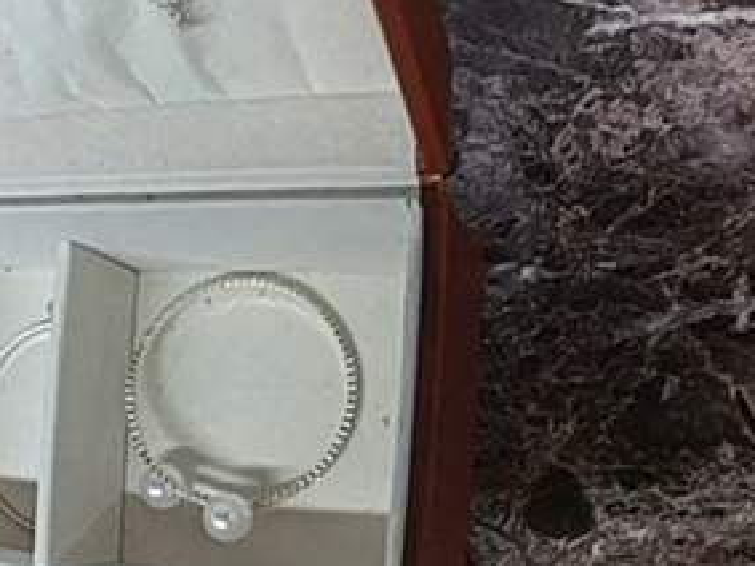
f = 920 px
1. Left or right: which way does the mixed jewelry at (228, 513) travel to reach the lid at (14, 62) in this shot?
Left.
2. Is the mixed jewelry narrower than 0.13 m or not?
Yep.
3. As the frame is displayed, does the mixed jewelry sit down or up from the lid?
Down.
